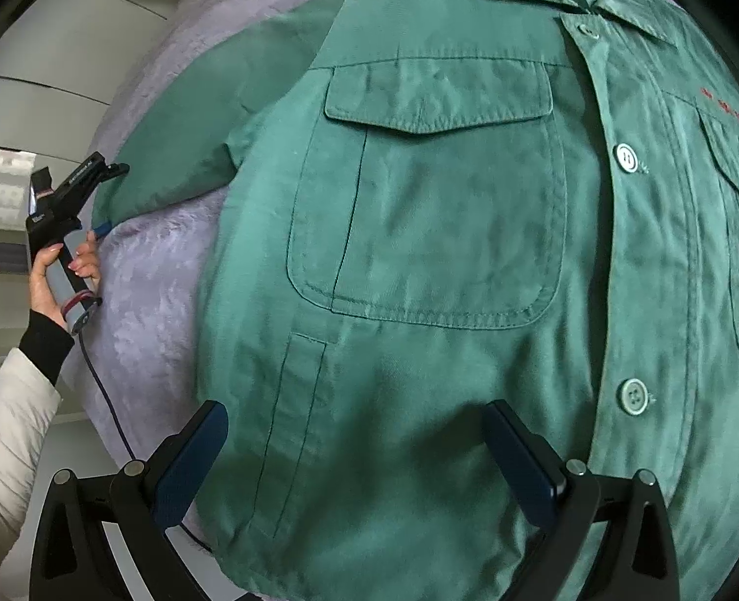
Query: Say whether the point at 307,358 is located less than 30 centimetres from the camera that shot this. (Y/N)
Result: Y
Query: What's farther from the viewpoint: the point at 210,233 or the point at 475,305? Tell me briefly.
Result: Farther: the point at 210,233
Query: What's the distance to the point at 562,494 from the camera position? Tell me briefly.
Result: 5.4 centimetres.
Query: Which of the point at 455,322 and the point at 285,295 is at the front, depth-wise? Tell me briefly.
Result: The point at 455,322, I think.
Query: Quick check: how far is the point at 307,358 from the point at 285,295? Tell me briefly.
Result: That's roughly 3.6 centimetres.
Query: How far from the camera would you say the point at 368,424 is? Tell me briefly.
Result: 12.7 centimetres.
